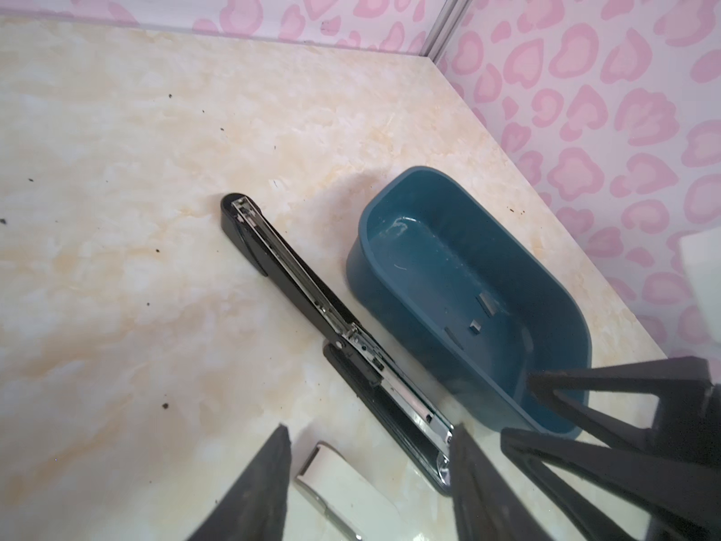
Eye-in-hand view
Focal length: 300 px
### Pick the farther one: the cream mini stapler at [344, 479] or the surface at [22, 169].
the surface at [22, 169]

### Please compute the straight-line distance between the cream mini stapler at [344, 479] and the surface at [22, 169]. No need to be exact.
roughly 30 centimetres

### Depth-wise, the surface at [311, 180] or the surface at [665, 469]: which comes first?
the surface at [665, 469]

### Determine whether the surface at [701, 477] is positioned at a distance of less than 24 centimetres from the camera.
yes

